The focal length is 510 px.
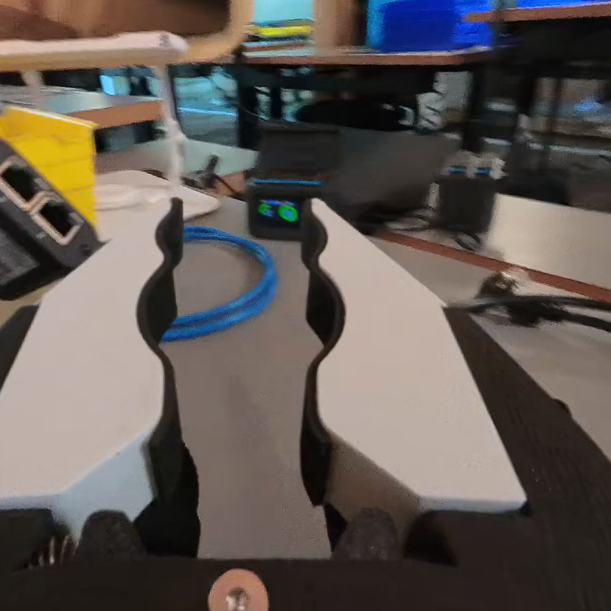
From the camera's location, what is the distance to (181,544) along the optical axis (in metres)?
0.192

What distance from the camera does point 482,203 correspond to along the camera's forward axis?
439mm

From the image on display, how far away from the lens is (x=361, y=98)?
2.508 m

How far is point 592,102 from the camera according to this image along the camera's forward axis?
11.746 ft

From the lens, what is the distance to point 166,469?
0.249ft

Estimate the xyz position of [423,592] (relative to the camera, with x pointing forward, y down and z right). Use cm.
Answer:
(5.6, 2.8, 1.1)

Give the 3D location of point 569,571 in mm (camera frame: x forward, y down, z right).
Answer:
(64, 28, 28)

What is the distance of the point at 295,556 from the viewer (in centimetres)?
19.4

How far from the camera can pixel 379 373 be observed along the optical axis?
0.084 metres

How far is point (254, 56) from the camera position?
6.649 ft

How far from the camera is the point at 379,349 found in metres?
0.089
